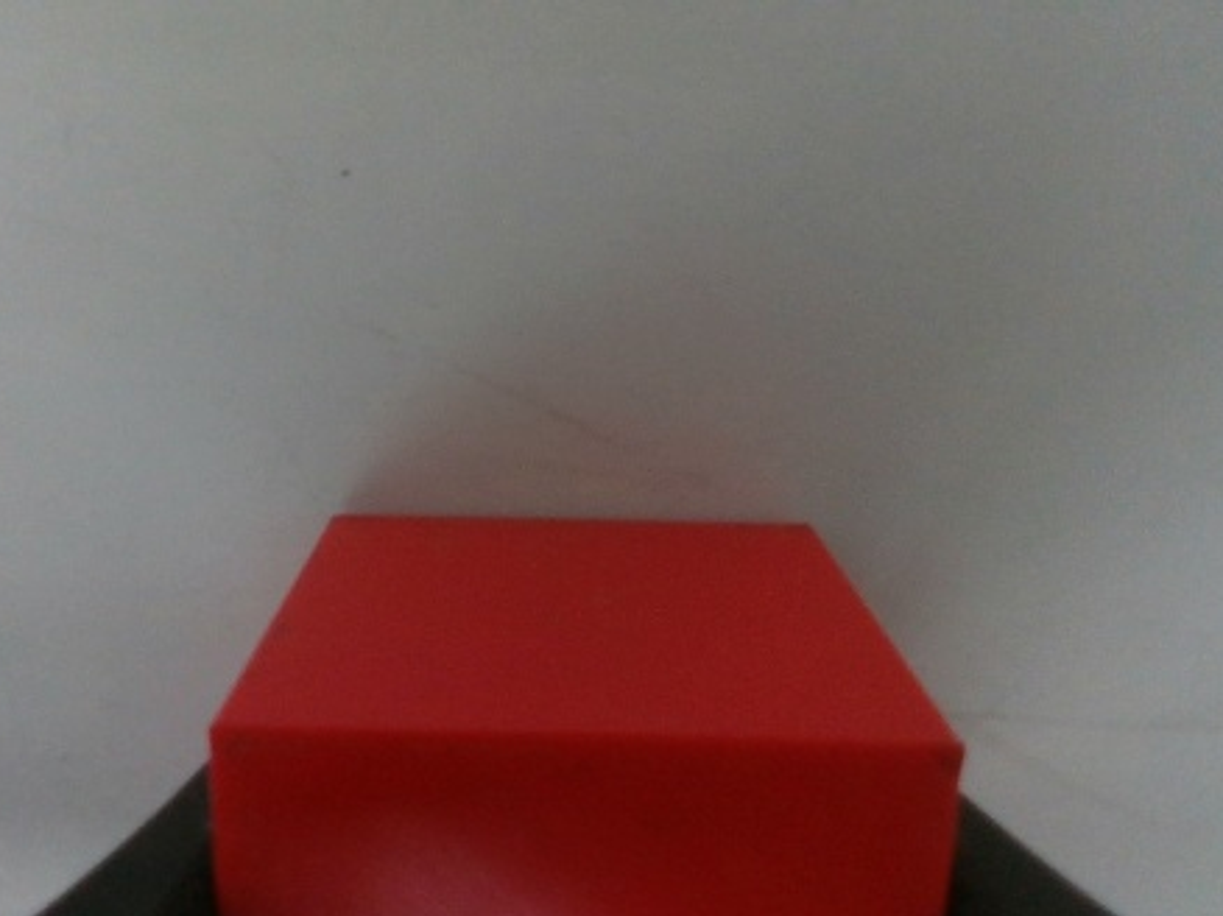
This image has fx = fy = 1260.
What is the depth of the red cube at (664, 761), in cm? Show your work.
Physical span ≈ 5.2 cm
Edge pixels: (210, 761), (961, 761)
Span in the image = 961 − 210 = 751 px
Depth = focal length × physical span ÷ span in the image = 1260 × 5.2 ÷ 751 = 8.7 cm
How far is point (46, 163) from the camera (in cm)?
12.3
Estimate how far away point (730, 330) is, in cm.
12.8
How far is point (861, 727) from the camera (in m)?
0.090
